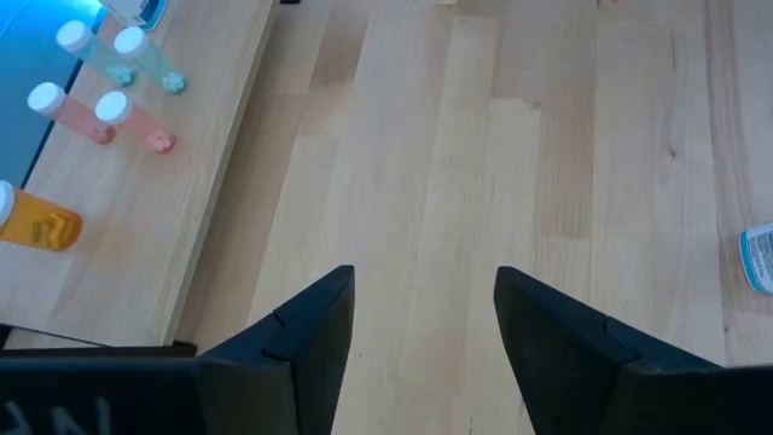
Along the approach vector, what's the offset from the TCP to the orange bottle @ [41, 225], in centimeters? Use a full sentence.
The remaining forward travel before the fingers are even with the orange bottle @ [41, 225] is 20.4 centimeters.
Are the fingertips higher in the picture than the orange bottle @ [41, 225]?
No.
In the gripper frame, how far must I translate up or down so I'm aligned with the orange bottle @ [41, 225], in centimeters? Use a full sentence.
The up/down offset of the orange bottle @ [41, 225] from the tool axis, in gripper coordinates, is 5.7 centimeters down.
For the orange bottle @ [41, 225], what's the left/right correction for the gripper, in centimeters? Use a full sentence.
Taken left-right from the claw, the orange bottle @ [41, 225] is located 30.1 centimeters to the left.
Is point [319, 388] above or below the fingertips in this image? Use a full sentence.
Point [319, 388] appears below the fingertips in the image.
